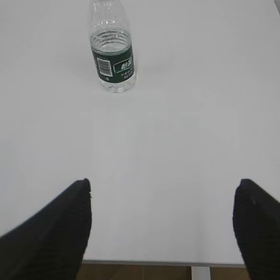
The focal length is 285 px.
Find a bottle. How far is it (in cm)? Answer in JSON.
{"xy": [112, 49], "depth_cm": 39.6}
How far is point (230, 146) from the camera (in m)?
0.39
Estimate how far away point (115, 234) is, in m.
0.32
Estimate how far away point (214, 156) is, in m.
0.38
